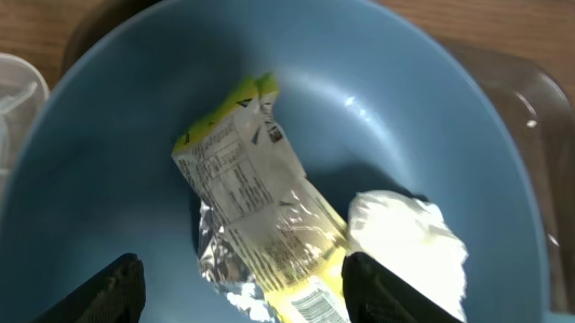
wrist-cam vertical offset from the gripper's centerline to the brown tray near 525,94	0.3 centimeters up.
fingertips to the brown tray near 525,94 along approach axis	15.1 centimeters.
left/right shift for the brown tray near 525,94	18.8 centimeters right.
